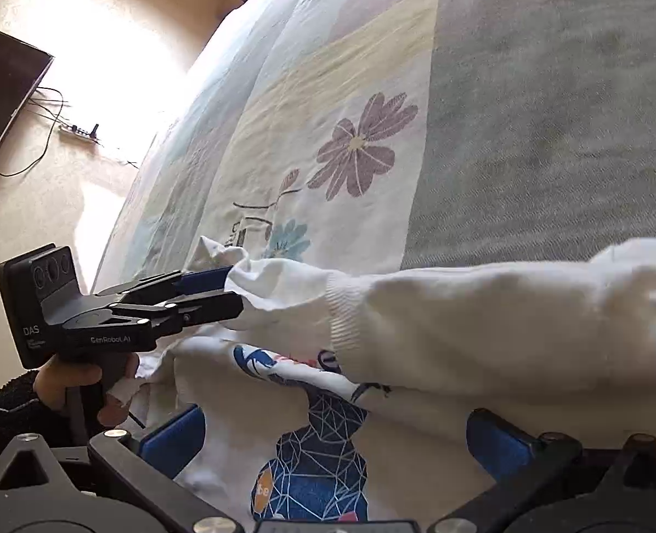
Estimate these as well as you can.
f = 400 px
the spot at pixel <117, 400> vs the spot at pixel <231, 81> closest:
The spot at pixel <117, 400>.
Euclidean the spot at pixel <422, 364>–the spot at pixel <117, 400>:
28.4 centimeters.
the spot at pixel <8, 247>/the spot at pixel <194, 103> closer to camera:
The spot at pixel <194, 103>.
deeper of the spot at pixel <422, 364> and the spot at pixel <21, 231>:
The spot at pixel <21, 231>.
the spot at pixel <194, 103> → the spot at pixel <76, 177> length:
111.1 centimeters.
